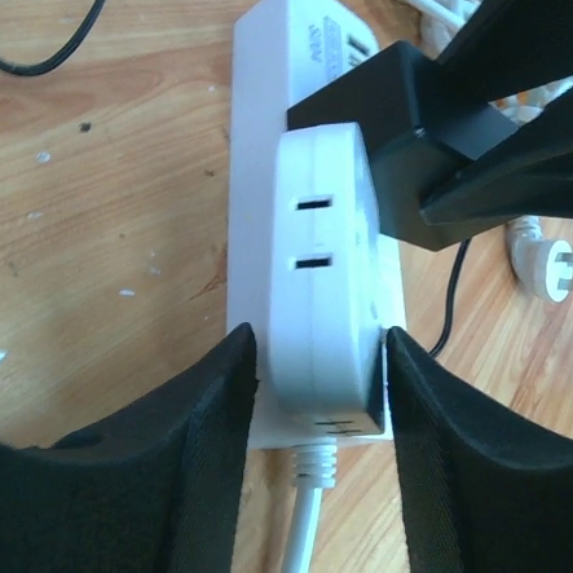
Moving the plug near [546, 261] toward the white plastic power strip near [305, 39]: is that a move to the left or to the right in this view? left
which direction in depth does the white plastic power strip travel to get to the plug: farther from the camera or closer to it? farther
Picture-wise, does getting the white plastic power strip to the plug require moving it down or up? down
